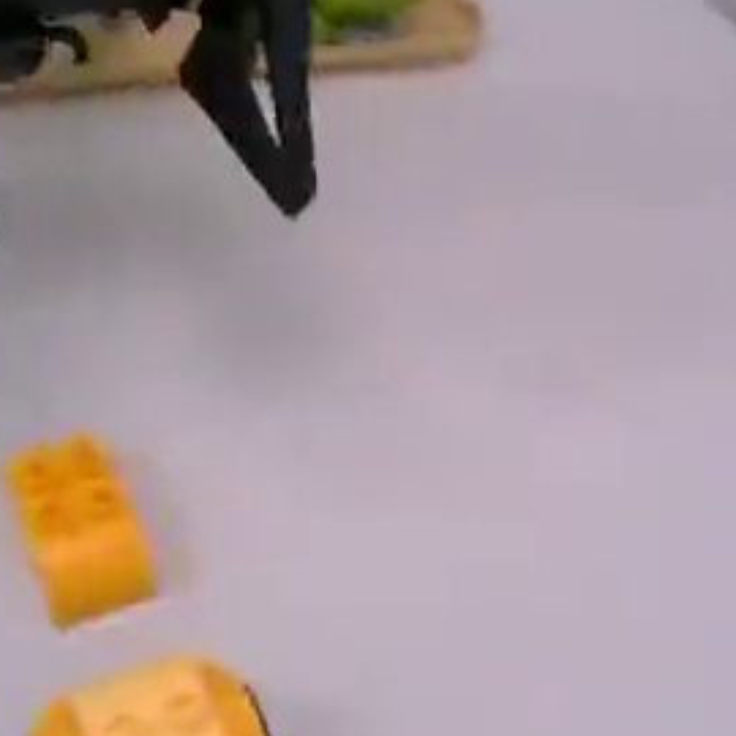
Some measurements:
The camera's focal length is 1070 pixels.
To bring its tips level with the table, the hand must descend 192 mm.
